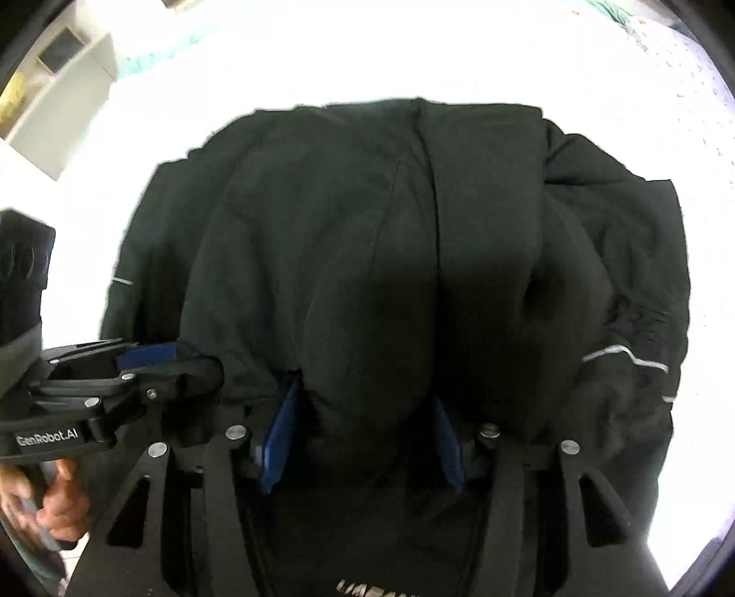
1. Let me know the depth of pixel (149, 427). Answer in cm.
Roughly 8.2 cm.
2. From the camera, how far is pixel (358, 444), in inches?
Roughly 3.8 in.
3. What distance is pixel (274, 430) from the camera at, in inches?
Roughly 3.0 in.
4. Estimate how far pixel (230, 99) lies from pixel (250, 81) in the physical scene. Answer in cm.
Roughly 3.9 cm.
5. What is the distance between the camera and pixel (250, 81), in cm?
Roughly 26.8 cm.
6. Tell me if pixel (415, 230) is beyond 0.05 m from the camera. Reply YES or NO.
YES.
